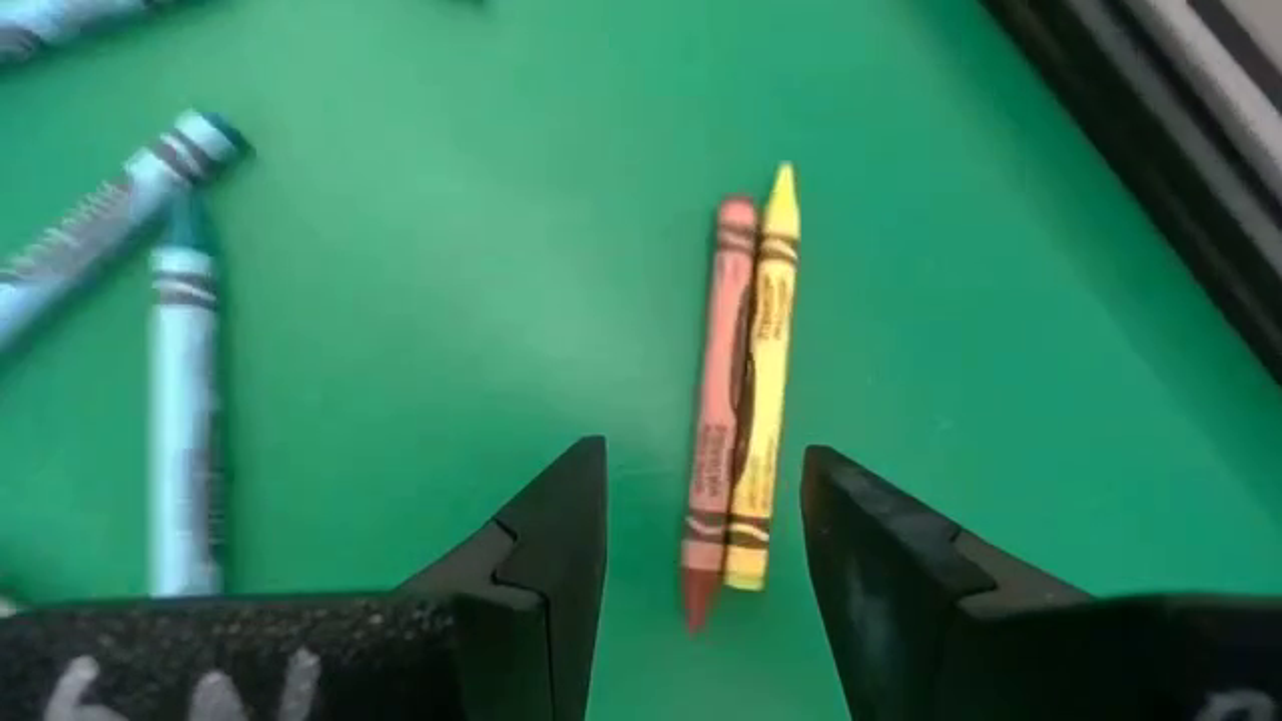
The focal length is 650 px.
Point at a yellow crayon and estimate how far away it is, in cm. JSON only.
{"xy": [762, 381], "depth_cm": 12.4}
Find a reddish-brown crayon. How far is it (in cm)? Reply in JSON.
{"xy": [712, 403], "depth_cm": 12.3}
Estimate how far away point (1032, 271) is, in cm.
13.7
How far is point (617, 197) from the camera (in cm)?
13.3
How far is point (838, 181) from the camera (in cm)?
13.7
